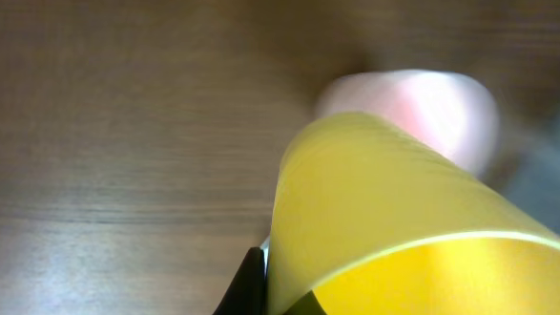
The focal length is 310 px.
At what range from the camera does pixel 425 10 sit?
0.223 metres

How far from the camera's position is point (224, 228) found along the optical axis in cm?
27.5

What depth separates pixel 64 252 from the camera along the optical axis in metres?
0.271

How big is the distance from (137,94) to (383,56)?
0.186m

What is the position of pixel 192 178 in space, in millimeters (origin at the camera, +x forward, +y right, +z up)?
(256, -73, -18)

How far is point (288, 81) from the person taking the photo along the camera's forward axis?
0.765ft

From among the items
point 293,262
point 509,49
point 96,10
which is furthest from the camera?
point 509,49

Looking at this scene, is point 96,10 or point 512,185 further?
point 512,185

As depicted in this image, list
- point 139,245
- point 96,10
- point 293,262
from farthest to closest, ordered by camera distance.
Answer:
point 139,245
point 96,10
point 293,262

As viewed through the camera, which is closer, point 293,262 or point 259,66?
point 293,262

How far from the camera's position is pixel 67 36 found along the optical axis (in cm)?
20.9

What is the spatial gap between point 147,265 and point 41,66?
0.185m

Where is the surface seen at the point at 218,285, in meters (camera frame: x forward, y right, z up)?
(0.298, -0.059, -0.124)

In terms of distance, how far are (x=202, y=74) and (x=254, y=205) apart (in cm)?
11.6

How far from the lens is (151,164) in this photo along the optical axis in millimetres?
248

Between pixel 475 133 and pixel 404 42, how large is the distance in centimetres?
10.2

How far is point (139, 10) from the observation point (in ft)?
0.680

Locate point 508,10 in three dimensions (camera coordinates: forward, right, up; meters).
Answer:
(0.227, 0.168, 0.108)

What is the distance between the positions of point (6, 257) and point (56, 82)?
6.75 inches

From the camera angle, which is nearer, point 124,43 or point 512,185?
point 124,43

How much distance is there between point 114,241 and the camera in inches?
10.67

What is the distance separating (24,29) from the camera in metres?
0.205

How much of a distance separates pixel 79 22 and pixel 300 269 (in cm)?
23.0
